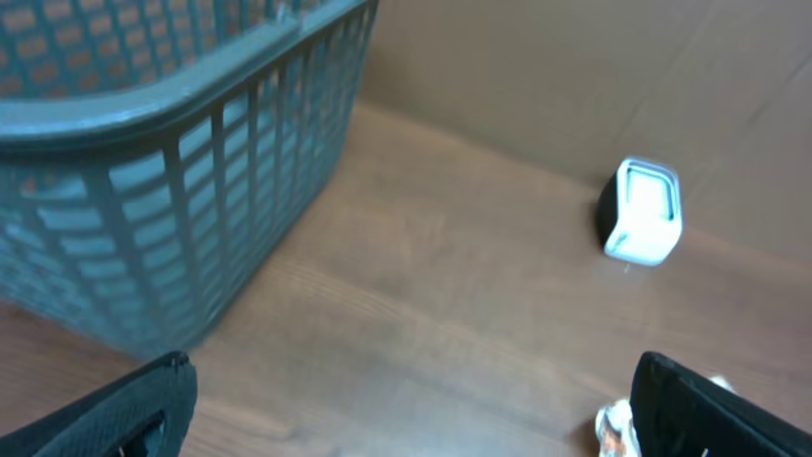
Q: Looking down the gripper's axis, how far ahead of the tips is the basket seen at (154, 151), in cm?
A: The basket seen at (154, 151) is 11.7 centimeters ahead.
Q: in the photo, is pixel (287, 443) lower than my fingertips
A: Yes.
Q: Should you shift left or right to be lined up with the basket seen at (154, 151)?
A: That's left.
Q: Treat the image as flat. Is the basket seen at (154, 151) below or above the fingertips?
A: The basket seen at (154, 151) appears above the fingertips in the image.
